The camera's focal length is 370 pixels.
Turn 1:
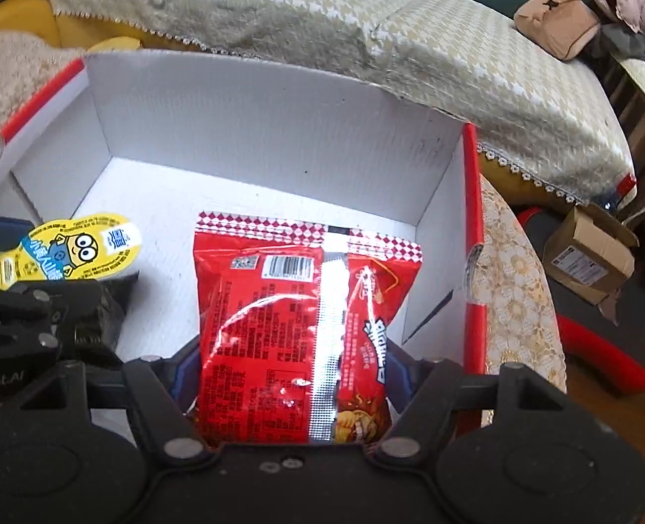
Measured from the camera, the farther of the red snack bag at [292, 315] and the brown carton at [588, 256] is the brown carton.
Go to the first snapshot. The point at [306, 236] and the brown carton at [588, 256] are 29.1 inches apart.
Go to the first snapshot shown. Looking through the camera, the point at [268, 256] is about 5.3 inches away.
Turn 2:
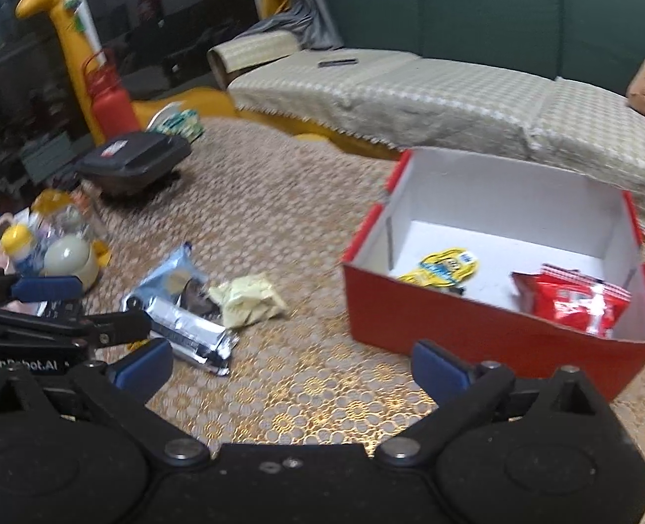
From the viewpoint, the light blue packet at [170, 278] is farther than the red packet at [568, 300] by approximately 5.4 inches.
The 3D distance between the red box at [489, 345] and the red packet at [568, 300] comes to 3.4 inches.
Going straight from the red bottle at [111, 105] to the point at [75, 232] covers 15.0 inches.
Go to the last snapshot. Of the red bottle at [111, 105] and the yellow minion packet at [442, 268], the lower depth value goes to the yellow minion packet.
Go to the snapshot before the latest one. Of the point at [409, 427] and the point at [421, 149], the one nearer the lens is the point at [409, 427].
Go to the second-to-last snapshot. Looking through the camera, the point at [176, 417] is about 2.5 inches away.
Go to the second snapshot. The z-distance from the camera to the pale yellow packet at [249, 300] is 14.8 inches.
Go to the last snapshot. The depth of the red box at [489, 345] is 10.5 inches.
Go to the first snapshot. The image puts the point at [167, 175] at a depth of 10.9 inches.
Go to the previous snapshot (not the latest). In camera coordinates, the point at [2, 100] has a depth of 12.5 inches.
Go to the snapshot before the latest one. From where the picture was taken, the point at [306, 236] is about 5.5 inches away.
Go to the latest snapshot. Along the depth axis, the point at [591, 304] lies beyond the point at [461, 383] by 6.4 inches.
